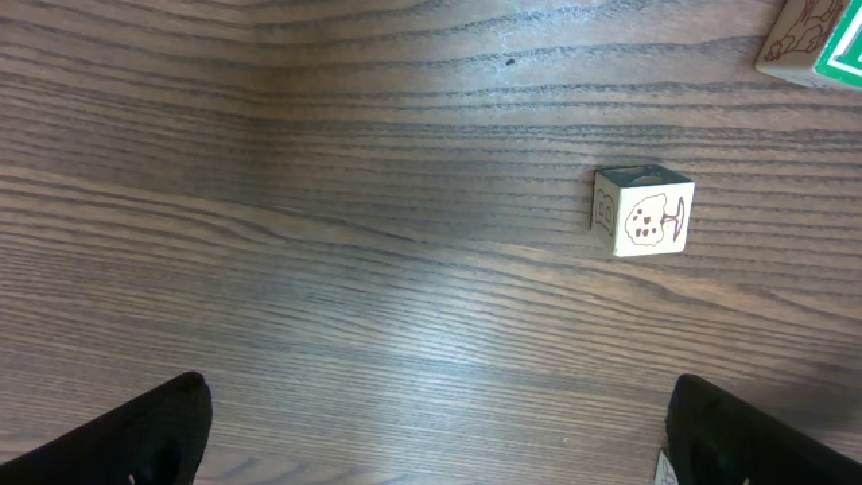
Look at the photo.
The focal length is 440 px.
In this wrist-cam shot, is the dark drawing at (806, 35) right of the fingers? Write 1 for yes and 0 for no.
1
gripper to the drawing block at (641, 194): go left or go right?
right
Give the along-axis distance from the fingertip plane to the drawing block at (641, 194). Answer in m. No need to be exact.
about 0.09 meters
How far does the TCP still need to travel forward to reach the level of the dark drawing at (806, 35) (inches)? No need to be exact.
about 4 inches
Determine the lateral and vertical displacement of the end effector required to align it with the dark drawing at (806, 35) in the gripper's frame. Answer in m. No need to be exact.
right: 0.14 meters; up: 0.07 meters
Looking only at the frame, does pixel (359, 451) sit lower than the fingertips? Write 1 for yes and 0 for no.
1
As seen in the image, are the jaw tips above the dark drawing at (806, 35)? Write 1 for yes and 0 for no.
0
